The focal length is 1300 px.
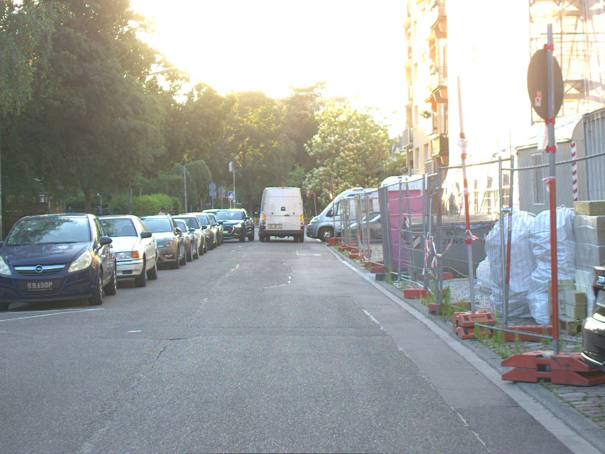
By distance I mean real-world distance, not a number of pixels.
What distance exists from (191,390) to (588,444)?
3.58m

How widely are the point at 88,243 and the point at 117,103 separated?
2449cm

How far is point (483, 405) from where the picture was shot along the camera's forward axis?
1010 cm

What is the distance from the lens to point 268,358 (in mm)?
13038

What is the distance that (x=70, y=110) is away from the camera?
143ft

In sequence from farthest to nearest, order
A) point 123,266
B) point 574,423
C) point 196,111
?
point 196,111 > point 123,266 > point 574,423

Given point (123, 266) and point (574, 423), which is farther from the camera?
point (123, 266)

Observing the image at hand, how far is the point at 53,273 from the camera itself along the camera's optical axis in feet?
64.1

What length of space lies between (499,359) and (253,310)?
6.52m

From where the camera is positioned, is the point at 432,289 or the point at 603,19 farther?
the point at 603,19

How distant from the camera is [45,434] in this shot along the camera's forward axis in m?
8.67

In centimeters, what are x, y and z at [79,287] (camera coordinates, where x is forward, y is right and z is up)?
(1957, -337, -90)

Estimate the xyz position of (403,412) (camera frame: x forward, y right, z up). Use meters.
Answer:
(9.63, 0.75, -1.37)

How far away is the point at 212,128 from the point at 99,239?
49.7 metres

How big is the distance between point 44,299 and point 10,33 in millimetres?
11075

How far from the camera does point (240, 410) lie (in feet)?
31.8

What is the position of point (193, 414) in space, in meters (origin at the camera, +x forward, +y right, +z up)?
(9.43, -0.80, -1.36)

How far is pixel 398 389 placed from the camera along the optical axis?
10.8 metres

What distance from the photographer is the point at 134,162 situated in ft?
160

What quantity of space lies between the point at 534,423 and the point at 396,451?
5.09ft

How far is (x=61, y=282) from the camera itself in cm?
1947

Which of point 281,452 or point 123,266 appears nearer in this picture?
point 281,452

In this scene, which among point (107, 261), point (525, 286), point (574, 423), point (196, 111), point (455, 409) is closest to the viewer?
point (574, 423)
